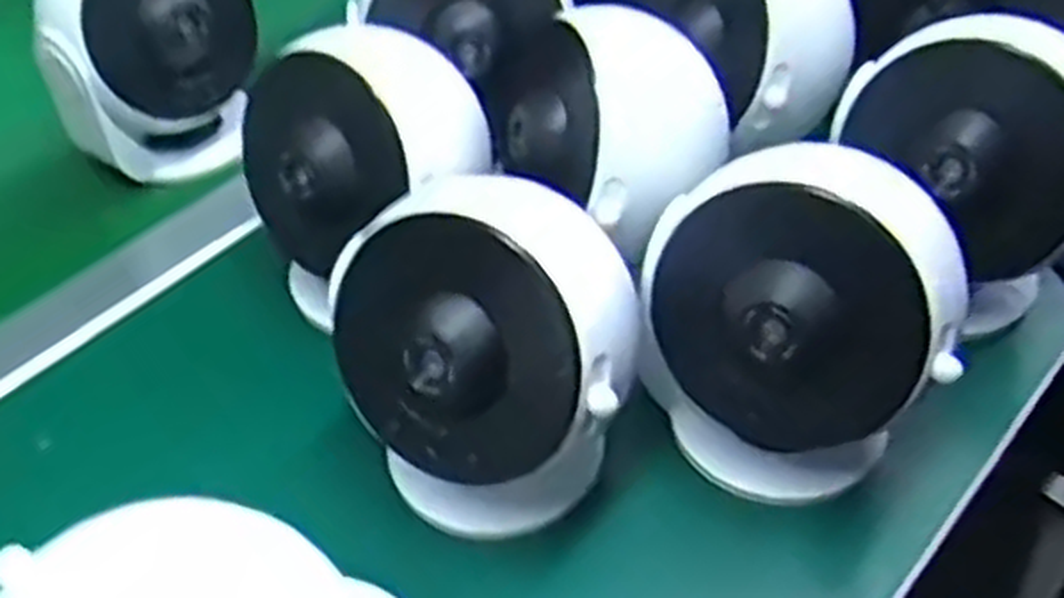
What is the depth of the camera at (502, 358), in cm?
38.3
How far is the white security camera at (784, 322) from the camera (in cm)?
39.0
